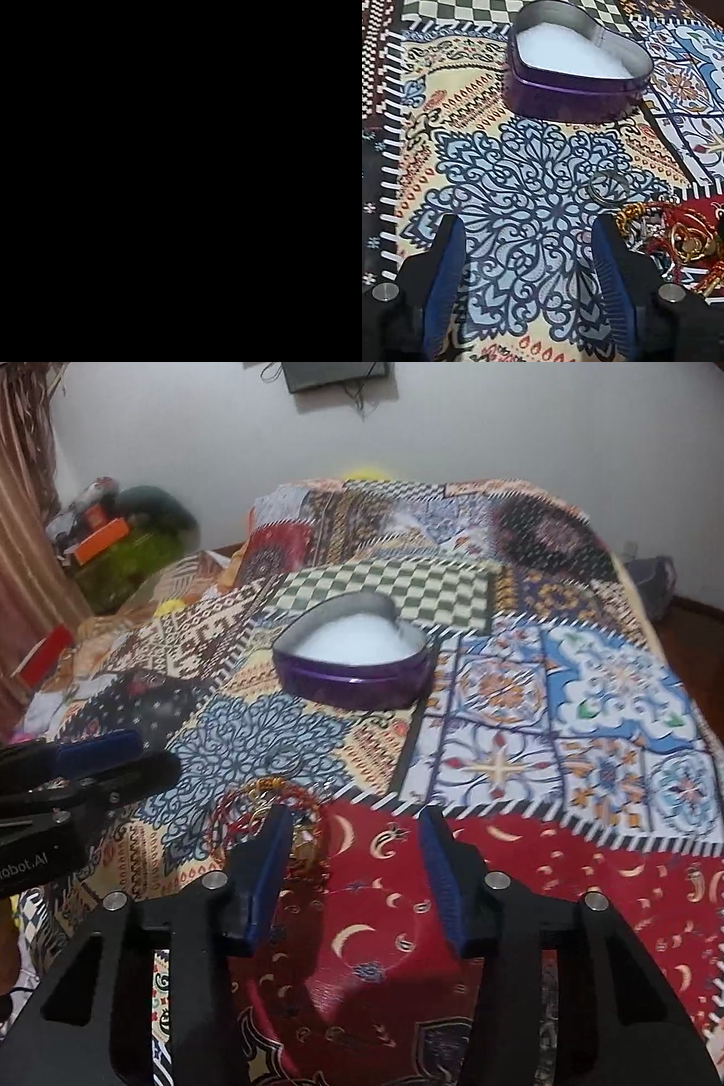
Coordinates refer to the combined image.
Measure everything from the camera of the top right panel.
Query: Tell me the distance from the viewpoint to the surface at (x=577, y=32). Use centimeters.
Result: About 25.5 centimeters.
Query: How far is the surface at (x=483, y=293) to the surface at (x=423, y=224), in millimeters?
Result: Just about 43 millimeters.
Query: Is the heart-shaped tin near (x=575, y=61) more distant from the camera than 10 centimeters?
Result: Yes
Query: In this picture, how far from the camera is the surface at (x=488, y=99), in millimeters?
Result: Somewhere near 212 millimeters.
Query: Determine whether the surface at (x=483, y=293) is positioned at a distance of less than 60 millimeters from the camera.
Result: No
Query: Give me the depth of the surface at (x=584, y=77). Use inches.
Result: Roughly 7.5 inches from the viewpoint.
